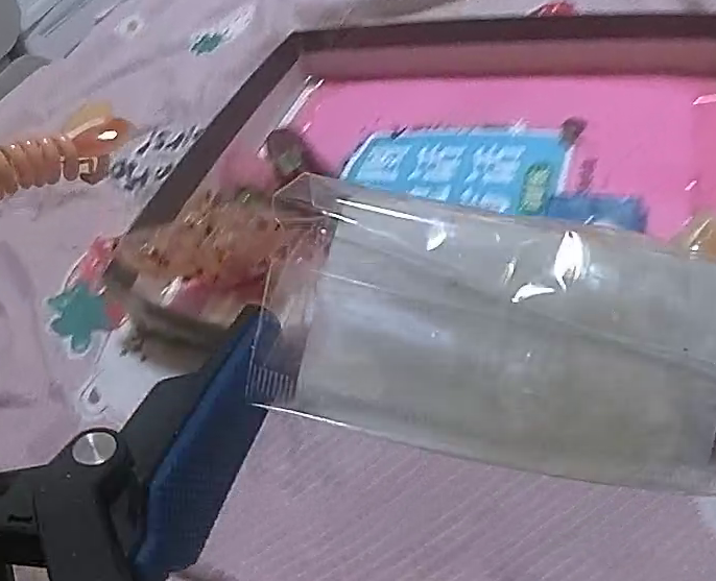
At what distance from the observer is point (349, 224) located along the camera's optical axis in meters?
0.109

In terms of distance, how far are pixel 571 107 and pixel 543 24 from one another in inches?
2.25

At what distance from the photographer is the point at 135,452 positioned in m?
0.086

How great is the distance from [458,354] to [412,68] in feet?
1.095

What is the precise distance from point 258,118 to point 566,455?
35.0cm

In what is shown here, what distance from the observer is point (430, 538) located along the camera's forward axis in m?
0.216

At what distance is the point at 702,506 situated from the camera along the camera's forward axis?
7.22 inches

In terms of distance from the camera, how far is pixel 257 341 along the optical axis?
108 millimetres

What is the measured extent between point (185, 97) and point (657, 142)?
34.8cm

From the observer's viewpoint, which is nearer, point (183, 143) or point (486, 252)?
point (486, 252)

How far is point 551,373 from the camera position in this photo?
0.097m

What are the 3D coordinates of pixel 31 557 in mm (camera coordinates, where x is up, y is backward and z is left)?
(-39, -76, 47)

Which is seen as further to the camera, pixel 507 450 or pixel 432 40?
pixel 432 40

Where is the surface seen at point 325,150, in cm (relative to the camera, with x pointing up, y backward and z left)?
(8.2, -37.7, 2.1)

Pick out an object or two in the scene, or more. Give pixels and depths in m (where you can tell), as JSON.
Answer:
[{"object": "blue printed card", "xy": [463, 168], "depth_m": 0.321}, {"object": "pale red-speckled bow", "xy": [203, 241], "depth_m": 0.294}, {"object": "clear plastic bag", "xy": [516, 350]}]

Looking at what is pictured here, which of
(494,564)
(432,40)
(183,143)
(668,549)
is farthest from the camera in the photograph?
(183,143)

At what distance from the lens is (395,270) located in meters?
0.105

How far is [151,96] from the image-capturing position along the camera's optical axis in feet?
1.638
